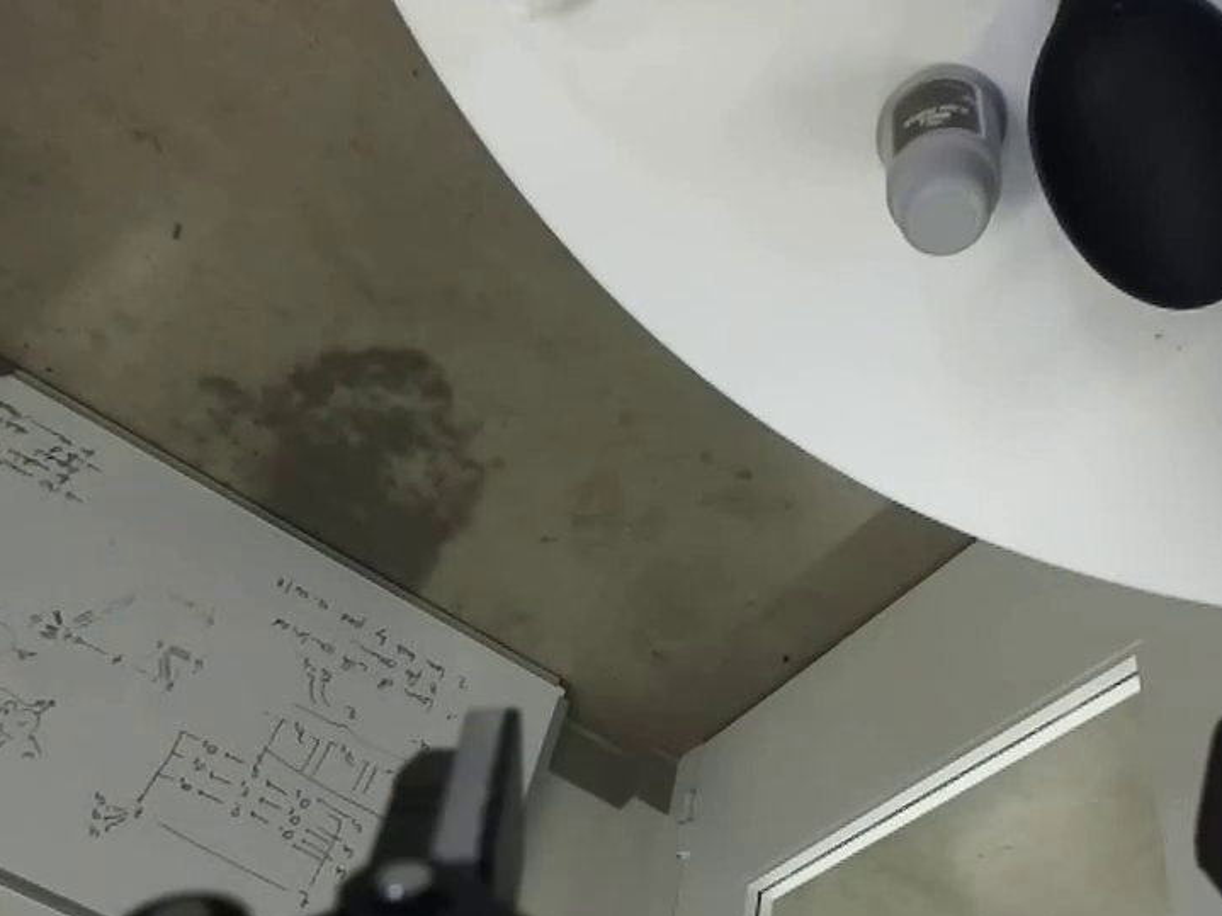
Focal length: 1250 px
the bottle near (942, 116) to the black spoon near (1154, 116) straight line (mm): 71
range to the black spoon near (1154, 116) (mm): 415
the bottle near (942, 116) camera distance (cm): 41.4
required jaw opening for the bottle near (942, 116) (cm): 3.7
